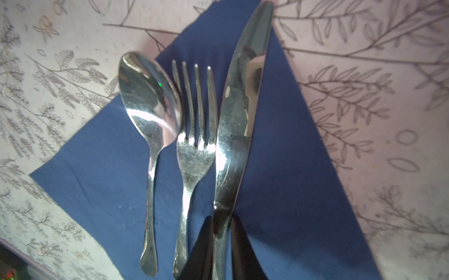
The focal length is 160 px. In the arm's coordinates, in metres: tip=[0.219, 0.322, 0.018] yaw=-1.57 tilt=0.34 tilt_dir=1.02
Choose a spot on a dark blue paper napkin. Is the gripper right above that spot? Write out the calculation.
Dark blue paper napkin: pixel (293, 210)
Going straight down, the gripper lands at: (220, 226)
Error right in the picture: about 0.039 m
Error up in the picture: about 0.017 m
Picture right, in the arm's axes = (cos(yaw), sin(yaw)) = (cos(-1.57), sin(-1.57)) = (0.001, -1.000)
Picture up, in the arm's axes = (-sin(yaw), cos(yaw)) = (1.000, 0.001)
Move = error right * picture right + error up * picture up = 0.039 * (0.001, -1.000) + 0.017 * (1.000, 0.001) = (0.017, -0.039) m
New position = tip + move = (0.219, 0.322) + (0.017, -0.039) = (0.236, 0.283) m
Length of the move = sqrt(0.017^2 + (-0.039)^2) = 0.043 m
Lined up (within 0.02 m)? 0.043 >= 0.02, so no
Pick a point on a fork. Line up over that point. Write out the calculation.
Fork: pixel (195, 155)
Going straight down, the gripper lands at: (220, 226)
Error right in the picture: about -0.014 m
Error up in the picture: about 0.041 m
Picture right, in the arm's axes = (cos(yaw), sin(yaw)) = (cos(-1.57), sin(-1.57)) = (0.001, -1.000)
Picture up, in the arm's axes = (-sin(yaw), cos(yaw)) = (1.000, 0.001)
Move = error right * picture right + error up * picture up = -0.014 * (0.001, -1.000) + 0.041 * (1.000, 0.001) = (0.041, 0.014) m
New position = tip + move = (0.219, 0.322) + (0.041, 0.014) = (0.260, 0.336) m
Length of the move = sqrt(0.041^2 + 0.014^2) = 0.043 m
Lined up to begin with (within 0.02 m)? 0.043 >= 0.02, so no
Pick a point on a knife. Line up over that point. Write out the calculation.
Knife: pixel (244, 79)
Going straight down, the gripper lands at: (220, 226)
Error right in the picture: about 0.011 m
Error up in the picture: about 0.078 m
Picture right, in the arm's axes = (cos(yaw), sin(yaw)) = (cos(-1.57), sin(-1.57)) = (0.001, -1.000)
Picture up, in the arm's axes = (-sin(yaw), cos(yaw)) = (1.000, 0.001)
Move = error right * picture right + error up * picture up = 0.011 * (0.001, -1.000) + 0.078 * (1.000, 0.001) = (0.078, -0.011) m
New position = tip + move = (0.219, 0.322) + (0.078, -0.011) = (0.297, 0.311) m
Length of the move = sqrt(0.078^2 + (-0.011)^2) = 0.079 m
Lined up to begin with (within 0.02 m)? 0.079 >= 0.02, so no
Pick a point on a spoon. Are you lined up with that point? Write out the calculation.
Spoon: pixel (150, 95)
Going straight down, the gripper lands at: (220, 226)
Error right in the picture: about -0.032 m
Error up in the picture: about 0.071 m
Picture right, in the arm's axes = (cos(yaw), sin(yaw)) = (cos(-1.57), sin(-1.57)) = (0.001, -1.000)
Picture up, in the arm's axes = (-sin(yaw), cos(yaw)) = (1.000, 0.001)
Move = error right * picture right + error up * picture up = -0.032 * (0.001, -1.000) + 0.071 * (1.000, 0.001) = (0.071, 0.032) m
New position = tip + move = (0.219, 0.322) + (0.071, 0.032) = (0.290, 0.354) m
Length of the move = sqrt(0.071^2 + 0.032^2) = 0.078 m
Lined up (within 0.02 m)? 0.078 >= 0.02, so no
